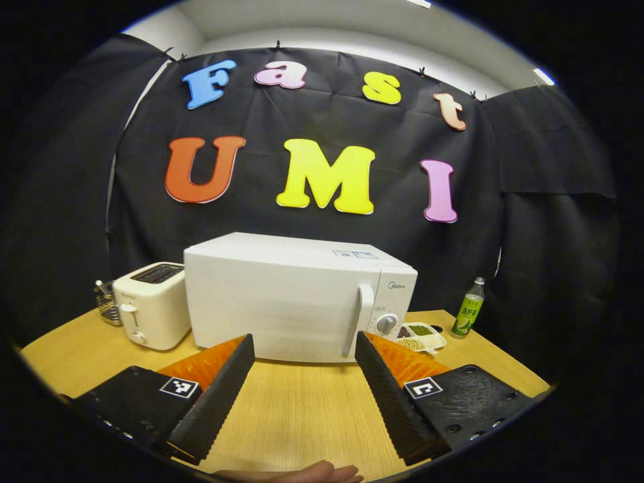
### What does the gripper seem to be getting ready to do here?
Possibly opening the microwave

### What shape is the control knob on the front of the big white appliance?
The control knob is round.

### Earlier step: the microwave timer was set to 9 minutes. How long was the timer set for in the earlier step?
The timer was set for 9 minutes.

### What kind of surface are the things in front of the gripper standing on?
They are standing on a light wood-coloured tabletop.

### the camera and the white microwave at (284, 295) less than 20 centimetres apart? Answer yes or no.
no

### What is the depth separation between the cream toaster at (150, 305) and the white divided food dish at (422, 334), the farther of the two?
~21.9 centimetres

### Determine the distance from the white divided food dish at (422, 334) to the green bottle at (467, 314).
~14.0 centimetres

